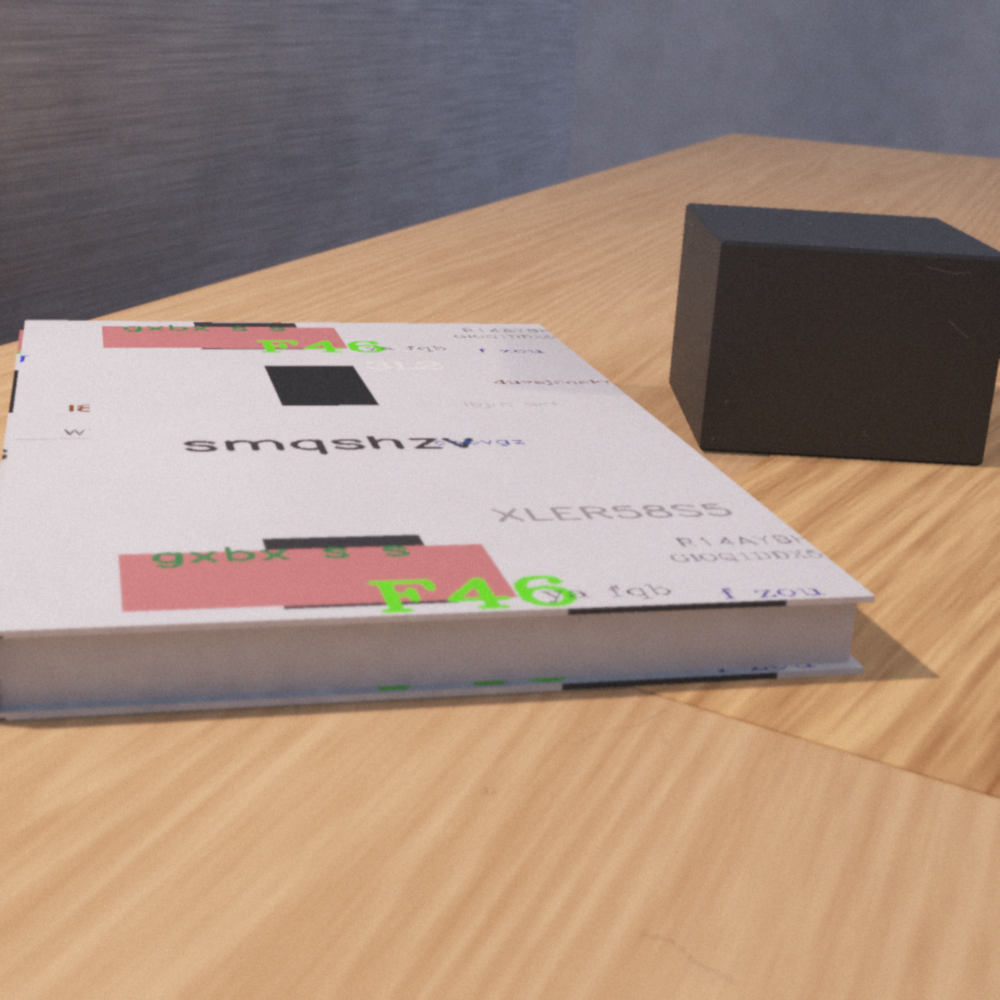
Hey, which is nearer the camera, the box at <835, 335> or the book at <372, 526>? The book.
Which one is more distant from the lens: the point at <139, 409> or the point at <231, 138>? The point at <231, 138>.
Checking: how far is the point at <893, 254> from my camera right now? 0.321 metres.
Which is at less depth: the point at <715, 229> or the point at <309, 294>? The point at <715, 229>.
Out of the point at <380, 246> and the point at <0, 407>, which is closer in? The point at <0, 407>.
